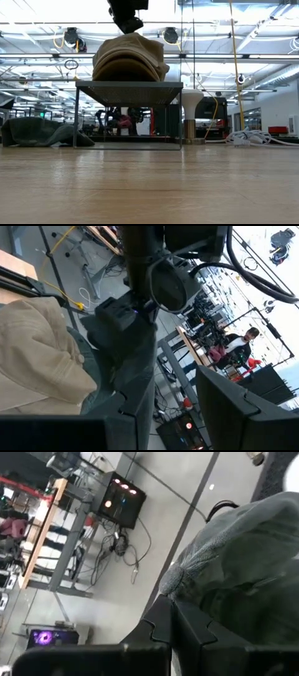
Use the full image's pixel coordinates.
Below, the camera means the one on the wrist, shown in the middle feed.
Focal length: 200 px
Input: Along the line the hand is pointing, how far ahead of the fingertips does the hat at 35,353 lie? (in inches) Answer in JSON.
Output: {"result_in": 4.3}
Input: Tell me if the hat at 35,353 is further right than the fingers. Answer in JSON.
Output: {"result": false}
